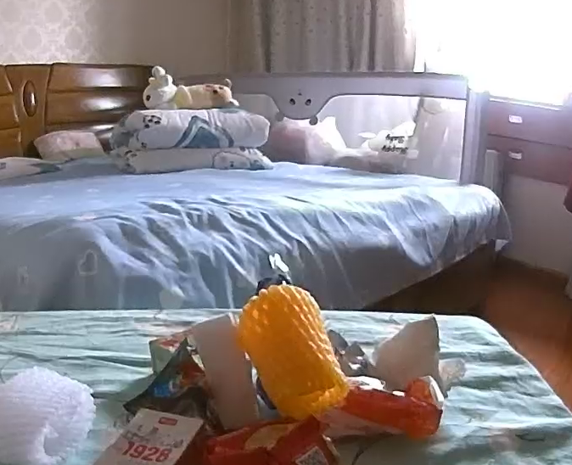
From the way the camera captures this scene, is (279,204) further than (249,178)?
No

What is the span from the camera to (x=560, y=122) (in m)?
2.52

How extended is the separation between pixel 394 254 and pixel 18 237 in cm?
80.6

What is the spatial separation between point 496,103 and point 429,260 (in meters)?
1.78

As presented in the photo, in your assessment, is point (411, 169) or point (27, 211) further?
point (411, 169)

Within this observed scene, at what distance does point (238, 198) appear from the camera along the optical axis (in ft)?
3.44

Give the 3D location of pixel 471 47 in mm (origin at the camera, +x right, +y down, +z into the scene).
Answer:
(1100, -1147, 2883)

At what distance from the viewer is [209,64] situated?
3619 mm

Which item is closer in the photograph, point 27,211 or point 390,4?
point 27,211

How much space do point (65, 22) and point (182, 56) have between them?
90.8 centimetres

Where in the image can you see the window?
(504, 5)

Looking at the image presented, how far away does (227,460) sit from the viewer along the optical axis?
0.26 metres

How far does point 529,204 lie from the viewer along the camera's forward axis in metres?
2.72

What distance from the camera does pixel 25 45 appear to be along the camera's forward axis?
98.73 inches

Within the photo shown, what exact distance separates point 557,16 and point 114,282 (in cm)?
288.5

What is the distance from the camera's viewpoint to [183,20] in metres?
3.37

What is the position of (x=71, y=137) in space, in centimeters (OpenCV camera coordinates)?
(-111.7, -55.1, 261.8)

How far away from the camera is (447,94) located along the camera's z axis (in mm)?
2158
